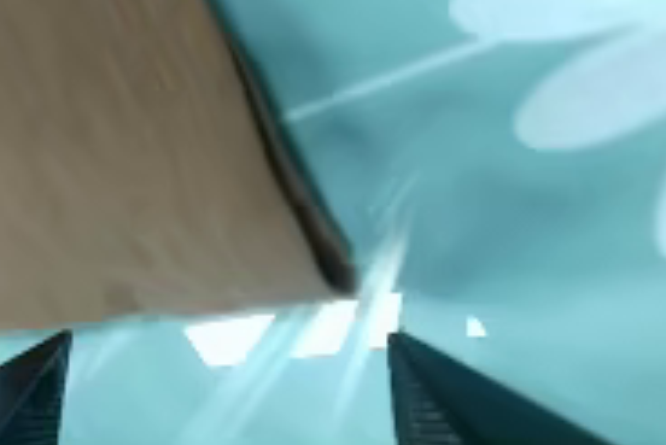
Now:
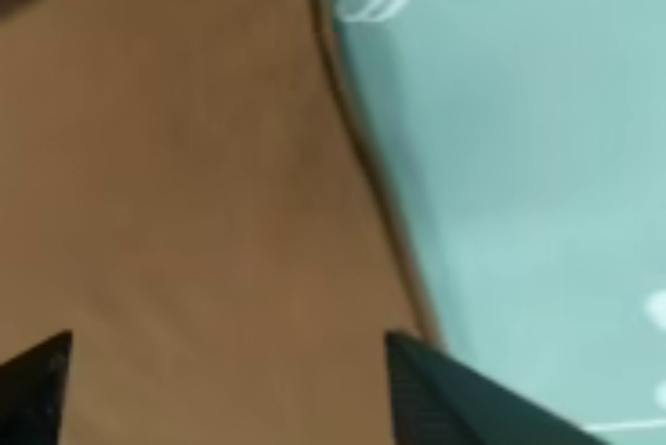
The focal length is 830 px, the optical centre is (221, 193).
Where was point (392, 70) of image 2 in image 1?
out of view
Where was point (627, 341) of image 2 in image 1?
out of view
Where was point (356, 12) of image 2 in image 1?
out of view
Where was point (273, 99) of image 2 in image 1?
out of view
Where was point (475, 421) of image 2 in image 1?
on the gripper
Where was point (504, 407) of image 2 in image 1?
on the gripper
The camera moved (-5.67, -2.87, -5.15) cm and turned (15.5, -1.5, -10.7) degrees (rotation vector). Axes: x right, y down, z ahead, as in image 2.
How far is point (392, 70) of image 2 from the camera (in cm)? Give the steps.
Same point in image 1: out of view, so can't triangulate
Estimated depth ≈ 21.5 cm
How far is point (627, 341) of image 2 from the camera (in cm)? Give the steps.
Same point in image 1: out of view, so can't triangulate
Estimated depth ≈ 19.6 cm
